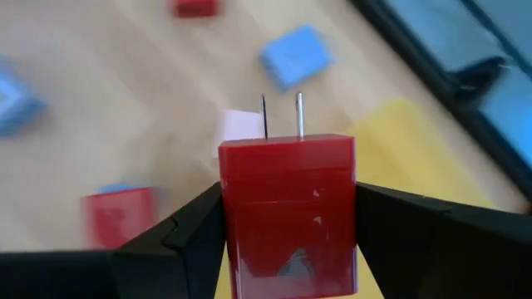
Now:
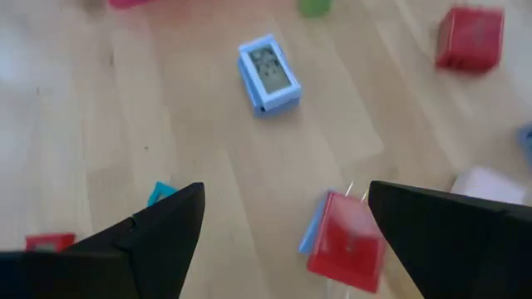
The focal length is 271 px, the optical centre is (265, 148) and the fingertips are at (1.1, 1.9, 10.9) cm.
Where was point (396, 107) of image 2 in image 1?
[151, 72]
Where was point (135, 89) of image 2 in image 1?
out of view
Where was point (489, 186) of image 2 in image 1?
[239, 122]
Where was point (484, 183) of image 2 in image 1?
[235, 121]
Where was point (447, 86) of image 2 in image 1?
[192, 34]
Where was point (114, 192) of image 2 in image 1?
out of view
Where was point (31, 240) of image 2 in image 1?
out of view
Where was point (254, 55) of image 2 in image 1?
out of view
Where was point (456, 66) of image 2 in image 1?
[191, 12]
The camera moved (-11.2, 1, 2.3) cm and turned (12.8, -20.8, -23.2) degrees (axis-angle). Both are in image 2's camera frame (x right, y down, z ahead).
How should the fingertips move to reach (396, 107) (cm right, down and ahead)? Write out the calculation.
Match in image 1: (151, 72)
Lens distortion: small
Corrected for the turn = (151, 72) rotated by (-12.8, 20.8, 23.2) degrees = (279, 120)
Shift in x = 279 - 396 = -117 px
Pixels from centre = 279 - 265 = 14 px
Depth = (focal length · move right - pixels from centre · move ahead) / shift = (271 · (-11.2) - 14 · 2.3) / (-117) = (-3035.2 - 32.2) / (-117) = -3067.4 / (-117) = 26.2 cm
Right of the camera = (x - centre x) · depth / focal length = (396 - 265) · 26.2 / 271 = 12.7 cm
Down from the camera = (y - centre y) · depth / focal length = (107 - 148) · 26.2 / 271 = -4.0 cm
Offset = (right, down, depth) - fingertips = (12.7, -4.0, 26.2) - (1.1, 1.9, 10.9) = (11.6, -5.9, 15.3) cm
Would the fingertips close on that exact spot? no
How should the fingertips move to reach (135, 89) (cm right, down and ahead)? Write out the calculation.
Match in image 1: out of view, so can't triangulate
Depth ≈ 28.8 cm
Right of the camera = (x - centre x) · depth / focal length = (135 - 265) · 28.8 / 271 = -13.8 cm
Down from the camera = (y - centre y) · depth / focal length = (89 - 148) · 28.8 / 271 = -6.3 cm
Offset = (right, down, depth) - fingertips = (-13.8, -6.3, 28.8) - (1.1, 1.9, 10.9) = (-14.9, -8.2, 17.9) cm
Would the fingertips close on that exact spot? no
